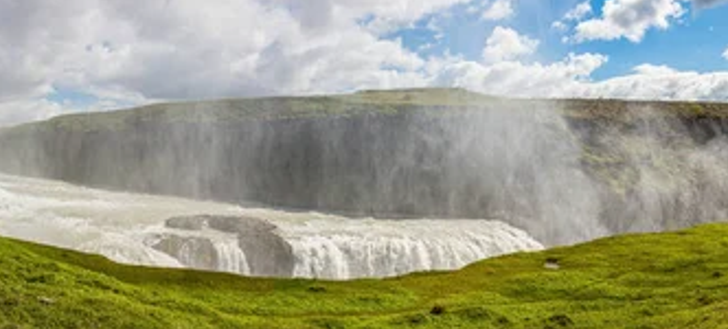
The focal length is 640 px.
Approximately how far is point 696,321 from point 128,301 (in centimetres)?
3472

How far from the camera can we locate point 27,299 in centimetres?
3616

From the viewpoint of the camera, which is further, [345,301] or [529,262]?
[529,262]

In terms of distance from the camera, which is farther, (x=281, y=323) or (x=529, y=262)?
(x=529, y=262)

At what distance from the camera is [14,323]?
3198 cm

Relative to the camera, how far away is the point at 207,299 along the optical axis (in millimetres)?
50444

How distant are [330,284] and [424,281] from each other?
10049mm

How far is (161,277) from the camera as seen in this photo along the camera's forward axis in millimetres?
61887

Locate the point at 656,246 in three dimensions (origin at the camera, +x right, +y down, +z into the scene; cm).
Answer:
(3421, 971, 7775)

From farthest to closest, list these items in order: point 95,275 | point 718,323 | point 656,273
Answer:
point 656,273 → point 95,275 → point 718,323

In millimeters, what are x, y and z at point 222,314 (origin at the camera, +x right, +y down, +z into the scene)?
(-9756, 10307, 43047)

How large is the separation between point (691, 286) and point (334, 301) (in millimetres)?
30011

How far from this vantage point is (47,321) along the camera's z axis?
33193 millimetres

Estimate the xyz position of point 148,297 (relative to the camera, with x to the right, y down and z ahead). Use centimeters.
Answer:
(-1584, 971, 4551)

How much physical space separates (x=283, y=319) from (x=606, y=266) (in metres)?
38.3

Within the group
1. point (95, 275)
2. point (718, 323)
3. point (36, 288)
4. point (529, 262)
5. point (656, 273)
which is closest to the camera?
point (718, 323)

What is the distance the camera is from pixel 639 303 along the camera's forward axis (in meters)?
50.6

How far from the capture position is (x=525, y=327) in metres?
43.7

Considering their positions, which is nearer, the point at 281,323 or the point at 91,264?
the point at 281,323

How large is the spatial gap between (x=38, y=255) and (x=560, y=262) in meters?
54.7

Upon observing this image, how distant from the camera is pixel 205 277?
63.6m

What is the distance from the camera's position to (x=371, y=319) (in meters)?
47.1

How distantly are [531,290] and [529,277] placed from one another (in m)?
5.09
